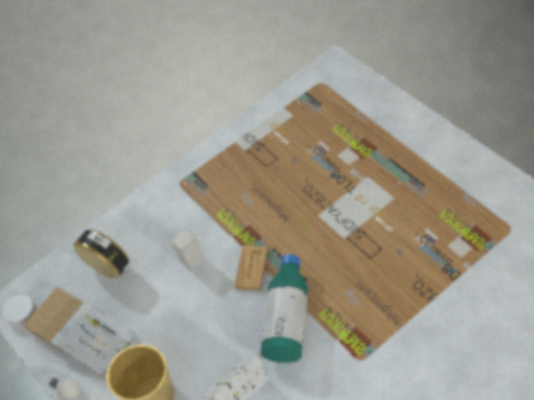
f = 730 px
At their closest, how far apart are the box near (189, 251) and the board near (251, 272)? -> Roughly 57 millimetres
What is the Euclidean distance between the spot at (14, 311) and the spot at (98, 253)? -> Roughly 167 millimetres
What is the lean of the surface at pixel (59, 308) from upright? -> Roughly 90°
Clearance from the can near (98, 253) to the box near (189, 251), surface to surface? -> Roughly 73 millimetres
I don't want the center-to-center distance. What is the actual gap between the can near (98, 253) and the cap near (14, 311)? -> Roughly 97 millimetres
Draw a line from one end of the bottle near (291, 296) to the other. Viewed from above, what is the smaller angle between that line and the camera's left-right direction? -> Roughly 84°
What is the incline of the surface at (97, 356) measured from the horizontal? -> Roughly 15°
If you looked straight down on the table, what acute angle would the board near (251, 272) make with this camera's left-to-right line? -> Roughly 81°
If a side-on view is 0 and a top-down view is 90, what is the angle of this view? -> Roughly 53°
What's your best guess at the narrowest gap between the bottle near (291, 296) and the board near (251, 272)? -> Roughly 23 millimetres
